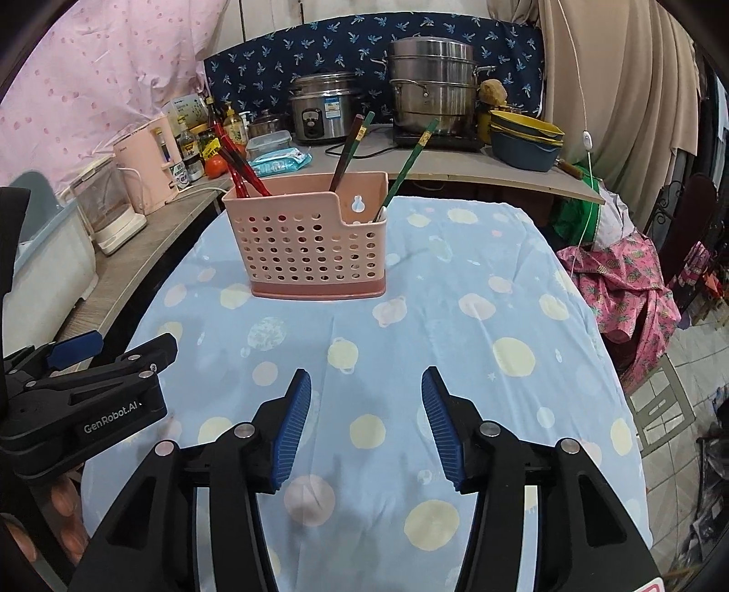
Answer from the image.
[request] The spot at pixel (429, 327) is how far from the camera (mm)? No need to be exact. Tell me briefly.
[reply] Its depth is about 320 mm.
[request] what depth is the spot at pixel (455, 274) at
Use mm. No need to be exact. Tell me briefly.
[reply] Roughly 385 mm.
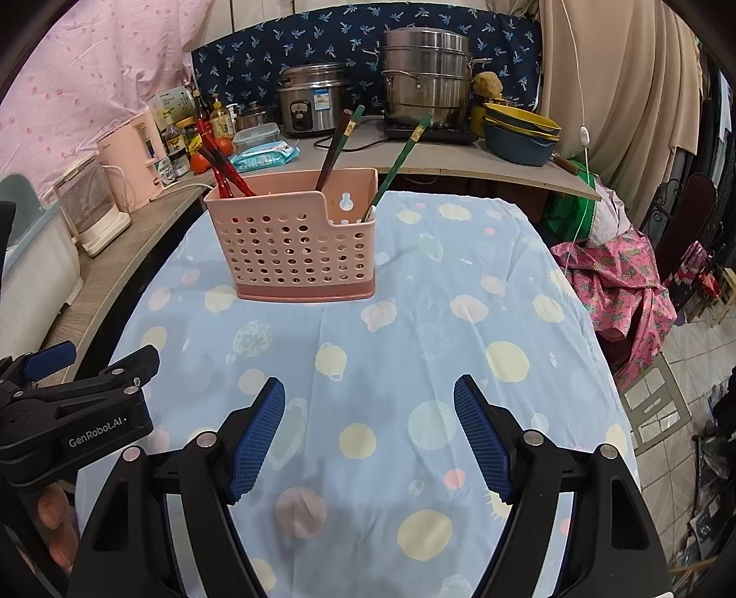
[request] The spot at pixel (302, 337) is how far from the camera (mm)? No need to be exact. Tell me briefly.
[reply] Its depth is about 316 mm.
[request] what depth is the spot at pixel (280, 375) at
Use mm. No need to be exact. Tell me briefly.
[reply] Roughly 285 mm.
